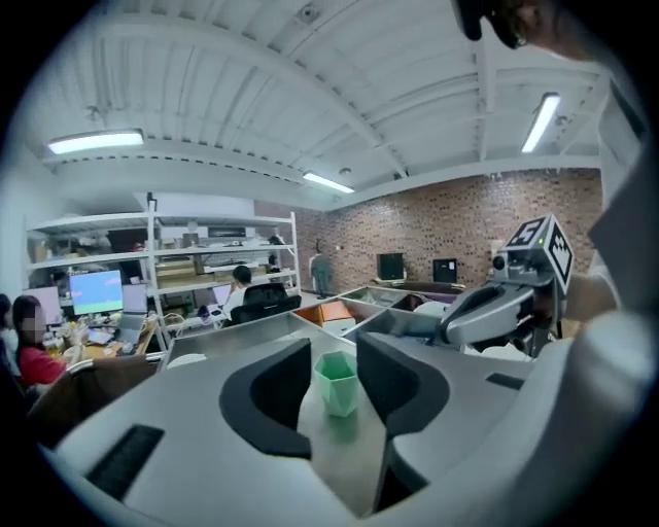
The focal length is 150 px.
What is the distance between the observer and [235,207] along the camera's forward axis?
4.24 meters

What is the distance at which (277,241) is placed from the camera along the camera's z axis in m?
2.52

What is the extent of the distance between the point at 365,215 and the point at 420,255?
1.60 meters

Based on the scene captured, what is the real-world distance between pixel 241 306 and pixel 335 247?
3.61 metres

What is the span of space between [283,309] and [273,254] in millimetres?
3267

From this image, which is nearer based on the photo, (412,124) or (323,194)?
(412,124)

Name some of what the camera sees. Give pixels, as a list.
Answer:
- green cup [337,383]

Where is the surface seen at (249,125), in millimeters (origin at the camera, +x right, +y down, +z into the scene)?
(-1021, -1661, 1404)

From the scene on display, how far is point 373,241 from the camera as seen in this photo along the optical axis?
3565mm

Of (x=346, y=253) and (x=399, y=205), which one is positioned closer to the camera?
(x=399, y=205)

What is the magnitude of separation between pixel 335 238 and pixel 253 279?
110.68 inches

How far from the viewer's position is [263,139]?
172.0cm

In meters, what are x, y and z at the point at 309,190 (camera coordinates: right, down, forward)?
(-0.567, -1.670, 3.537)

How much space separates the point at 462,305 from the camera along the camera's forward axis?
13.4cm

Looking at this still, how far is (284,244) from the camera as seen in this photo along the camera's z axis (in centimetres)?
268.1

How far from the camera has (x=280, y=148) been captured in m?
2.00

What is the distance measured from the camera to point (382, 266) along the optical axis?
2.96m

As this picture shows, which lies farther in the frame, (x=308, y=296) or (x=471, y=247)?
(x=308, y=296)
